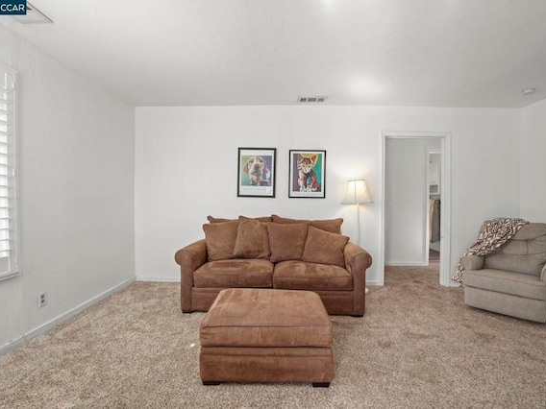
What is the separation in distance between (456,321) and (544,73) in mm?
2599

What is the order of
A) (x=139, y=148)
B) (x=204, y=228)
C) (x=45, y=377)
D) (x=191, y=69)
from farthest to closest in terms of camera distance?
(x=139, y=148)
(x=204, y=228)
(x=191, y=69)
(x=45, y=377)

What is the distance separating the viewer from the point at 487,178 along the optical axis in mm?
3722

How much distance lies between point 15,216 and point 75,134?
1.02m

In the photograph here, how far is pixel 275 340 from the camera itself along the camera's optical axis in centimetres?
166

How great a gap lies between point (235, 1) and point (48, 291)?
9.24 feet

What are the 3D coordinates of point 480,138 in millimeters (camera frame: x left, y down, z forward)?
(-2834, -899, 3718)

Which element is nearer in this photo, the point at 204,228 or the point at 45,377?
the point at 45,377

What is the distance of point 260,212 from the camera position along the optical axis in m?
3.85

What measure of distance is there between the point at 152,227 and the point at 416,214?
14.5 ft

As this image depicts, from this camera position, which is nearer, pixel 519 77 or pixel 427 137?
pixel 519 77

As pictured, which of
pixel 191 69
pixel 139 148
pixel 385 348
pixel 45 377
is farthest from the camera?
pixel 139 148

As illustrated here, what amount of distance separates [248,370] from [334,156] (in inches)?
114

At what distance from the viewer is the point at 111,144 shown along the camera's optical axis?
3333 millimetres

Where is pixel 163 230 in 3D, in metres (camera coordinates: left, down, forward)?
(1.55, 0.38, 3.89)

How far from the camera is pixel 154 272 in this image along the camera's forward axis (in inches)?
153

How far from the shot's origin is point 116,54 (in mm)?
2440

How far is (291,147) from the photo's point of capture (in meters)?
3.82

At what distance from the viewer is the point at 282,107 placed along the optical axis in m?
3.81

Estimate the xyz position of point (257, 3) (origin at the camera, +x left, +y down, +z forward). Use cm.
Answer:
(10, -131, 178)

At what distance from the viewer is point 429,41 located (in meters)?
2.18

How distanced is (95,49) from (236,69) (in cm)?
122

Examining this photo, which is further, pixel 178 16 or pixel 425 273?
pixel 425 273
